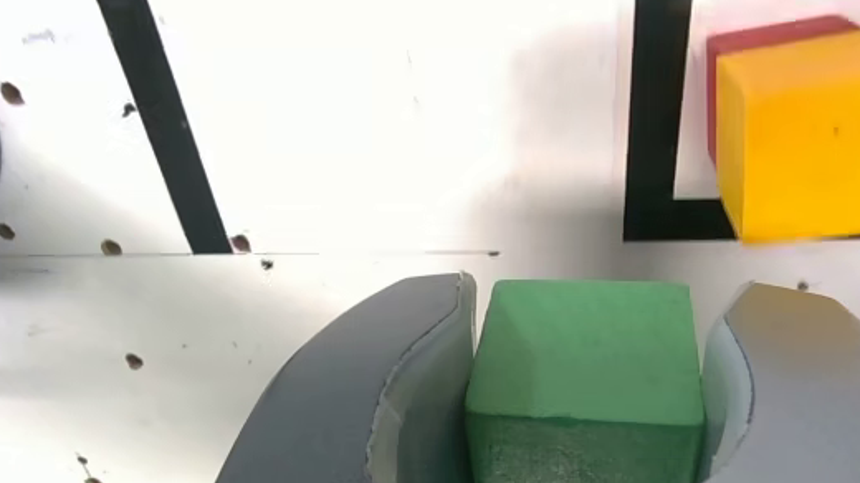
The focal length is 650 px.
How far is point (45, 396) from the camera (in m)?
0.358
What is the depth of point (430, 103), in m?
0.237
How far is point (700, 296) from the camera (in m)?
0.269
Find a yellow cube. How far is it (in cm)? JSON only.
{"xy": [821, 116], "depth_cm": 14.7}
